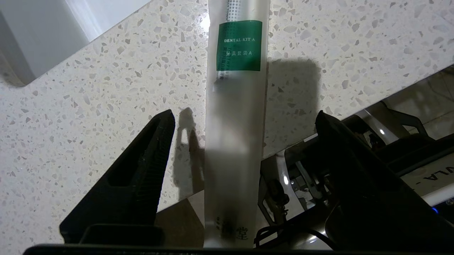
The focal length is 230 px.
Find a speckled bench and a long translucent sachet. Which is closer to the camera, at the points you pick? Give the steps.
Speckled bench: at (88, 106), depth ≈ 16.4 cm
Long translucent sachet: at (236, 106), depth ≈ 13.5 cm
Depths: 13.5 < 16.4
Closer: long translucent sachet
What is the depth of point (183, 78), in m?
0.154
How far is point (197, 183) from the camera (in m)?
0.164
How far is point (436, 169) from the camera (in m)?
0.273
